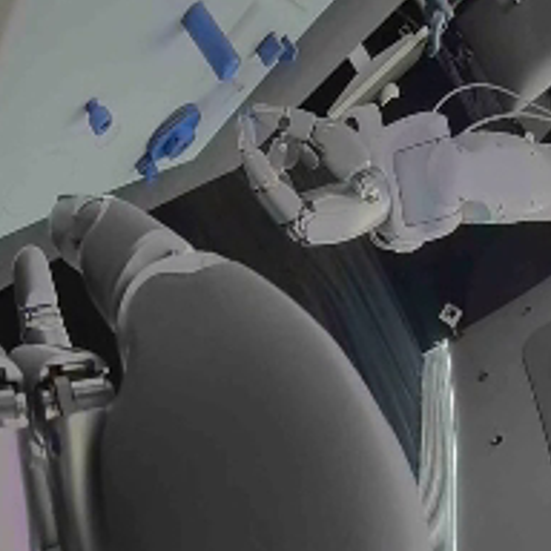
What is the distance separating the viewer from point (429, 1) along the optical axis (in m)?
1.38

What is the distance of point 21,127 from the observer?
0.15 meters

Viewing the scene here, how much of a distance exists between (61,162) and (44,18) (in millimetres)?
133

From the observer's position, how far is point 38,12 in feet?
0.36

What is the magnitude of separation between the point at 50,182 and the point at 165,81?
0.10m

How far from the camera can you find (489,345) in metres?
3.16

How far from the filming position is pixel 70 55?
146 mm

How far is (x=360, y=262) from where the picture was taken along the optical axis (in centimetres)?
268.9

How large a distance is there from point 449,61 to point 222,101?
7.341 ft

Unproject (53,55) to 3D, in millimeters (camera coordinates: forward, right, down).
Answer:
(135, -88, -78)

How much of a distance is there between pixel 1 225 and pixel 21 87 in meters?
0.14

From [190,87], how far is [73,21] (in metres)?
0.18

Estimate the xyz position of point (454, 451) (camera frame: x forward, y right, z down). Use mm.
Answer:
(2857, 1457, 1041)

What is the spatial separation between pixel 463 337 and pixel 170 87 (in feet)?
11.90

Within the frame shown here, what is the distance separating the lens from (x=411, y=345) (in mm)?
3200

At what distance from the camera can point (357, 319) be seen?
91.45 inches

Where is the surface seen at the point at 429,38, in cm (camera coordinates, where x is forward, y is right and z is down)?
(163.9, 73.8, -83.3)

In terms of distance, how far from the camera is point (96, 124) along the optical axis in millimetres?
184
